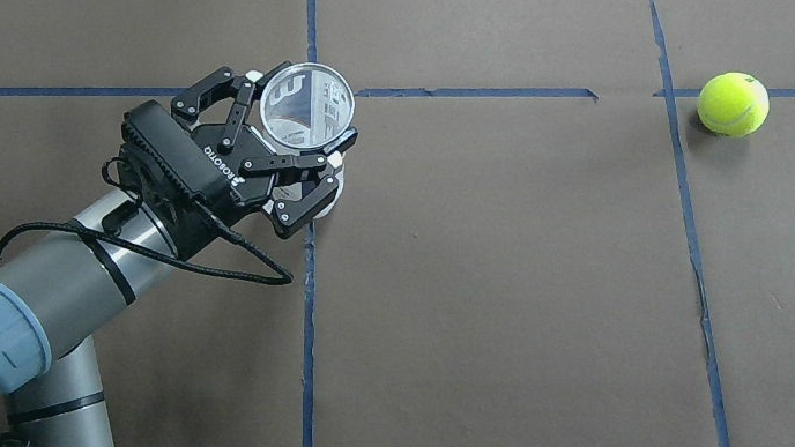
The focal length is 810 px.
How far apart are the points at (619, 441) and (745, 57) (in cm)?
46.0
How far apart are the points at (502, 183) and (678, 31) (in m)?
0.288
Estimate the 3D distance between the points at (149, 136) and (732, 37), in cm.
71.8
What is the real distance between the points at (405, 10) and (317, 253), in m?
0.309
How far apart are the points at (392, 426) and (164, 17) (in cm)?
51.8
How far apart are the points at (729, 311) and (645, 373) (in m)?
0.114
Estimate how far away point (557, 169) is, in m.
0.865
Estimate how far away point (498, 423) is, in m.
0.776
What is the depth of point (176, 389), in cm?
78.5
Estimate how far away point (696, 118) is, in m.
0.883
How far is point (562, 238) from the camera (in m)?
0.842
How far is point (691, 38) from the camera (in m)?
0.927
